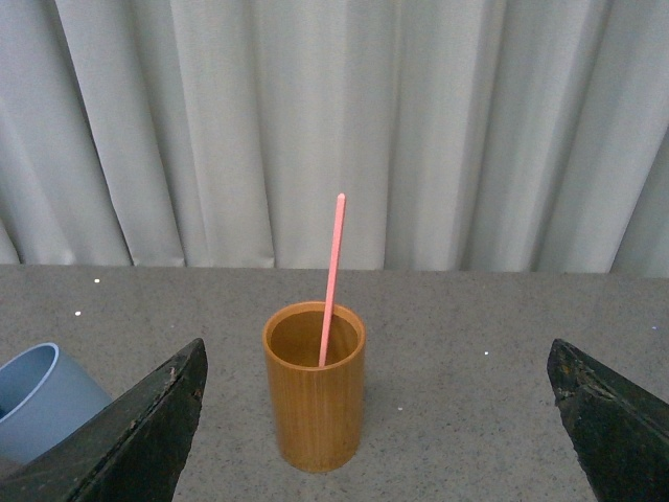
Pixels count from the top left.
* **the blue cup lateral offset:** left: 0.21 m
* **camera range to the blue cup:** 0.29 m
